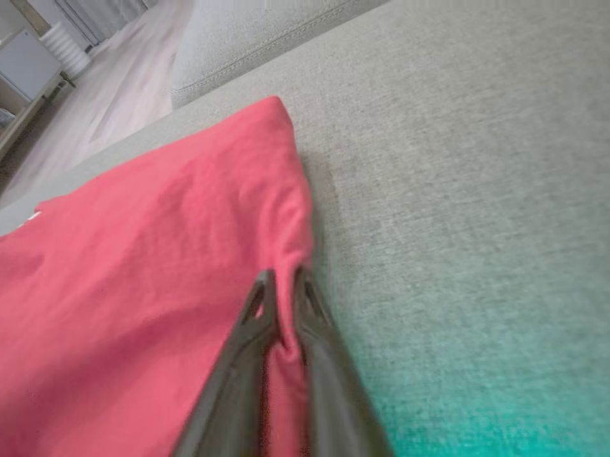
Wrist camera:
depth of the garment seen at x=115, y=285 Maybe 0.099 metres.
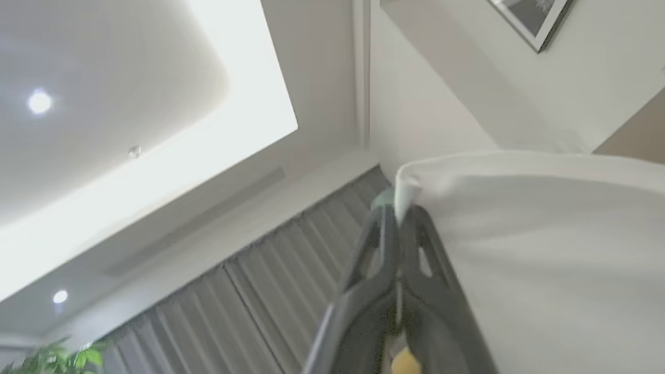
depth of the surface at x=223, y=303 Maybe 3.711 metres.
